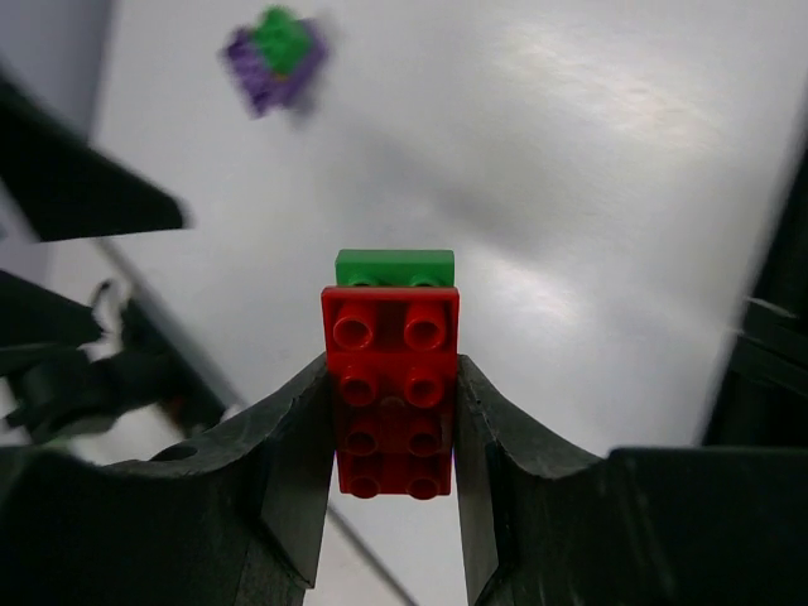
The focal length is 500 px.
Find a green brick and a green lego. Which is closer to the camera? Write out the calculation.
Green brick: at (360, 268), depth ≈ 13.1 cm
Green lego: at (282, 38), depth ≈ 33.9 cm
Compare the depths: 13.1 < 33.9
Closer to the camera: green brick
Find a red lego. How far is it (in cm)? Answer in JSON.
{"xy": [392, 337], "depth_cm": 12.0}
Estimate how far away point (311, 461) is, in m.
0.102
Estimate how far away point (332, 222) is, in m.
0.386
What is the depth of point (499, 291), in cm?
31.3
